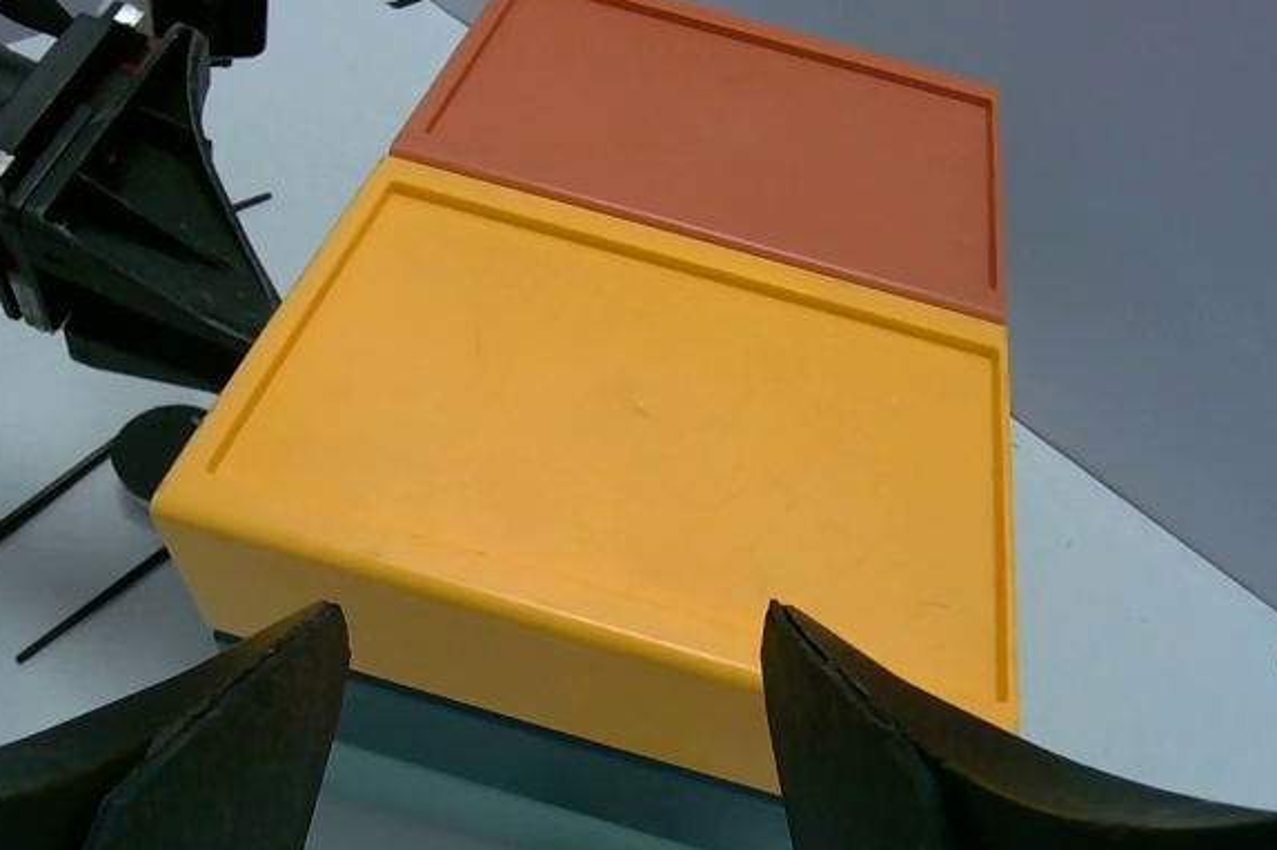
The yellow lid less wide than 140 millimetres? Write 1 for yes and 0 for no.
0
